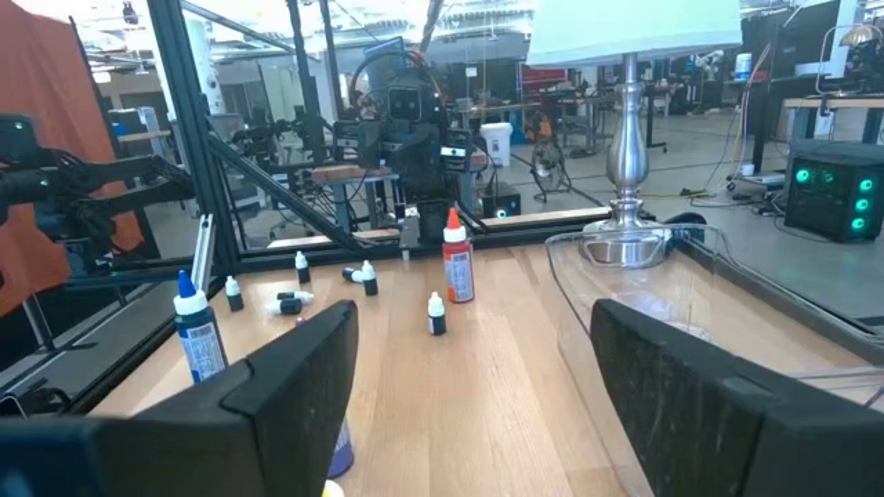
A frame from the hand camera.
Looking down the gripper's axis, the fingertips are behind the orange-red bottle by 41.6 cm.
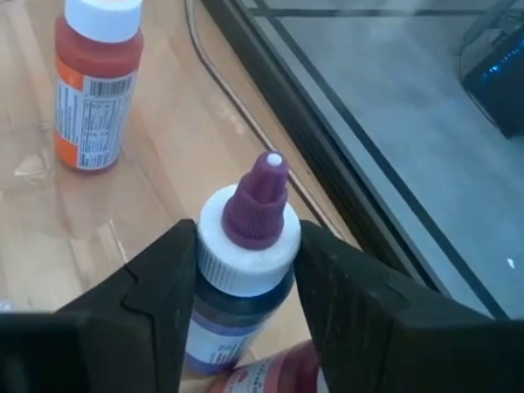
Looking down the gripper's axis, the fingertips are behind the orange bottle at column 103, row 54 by 4.4 cm.
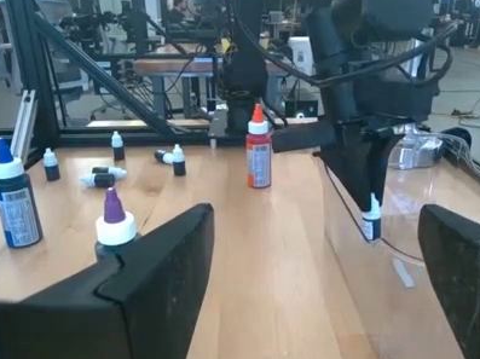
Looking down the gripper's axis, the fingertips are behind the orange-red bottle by 41.9 cm.
